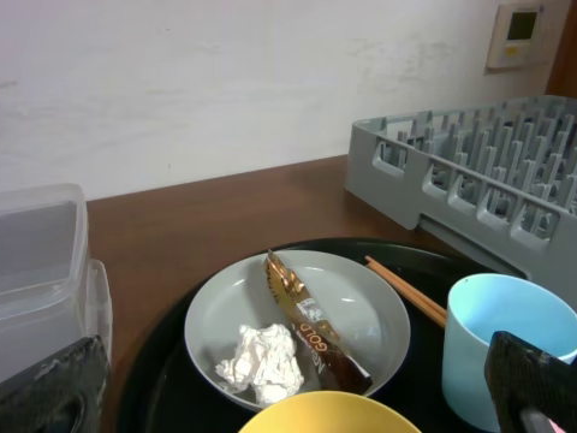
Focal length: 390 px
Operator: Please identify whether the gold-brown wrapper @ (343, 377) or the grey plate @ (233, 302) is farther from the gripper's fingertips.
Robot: The grey plate.
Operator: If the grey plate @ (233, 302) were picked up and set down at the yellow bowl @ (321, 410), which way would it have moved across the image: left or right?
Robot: Right.
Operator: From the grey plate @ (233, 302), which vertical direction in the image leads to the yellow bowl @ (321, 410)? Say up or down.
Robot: Down.
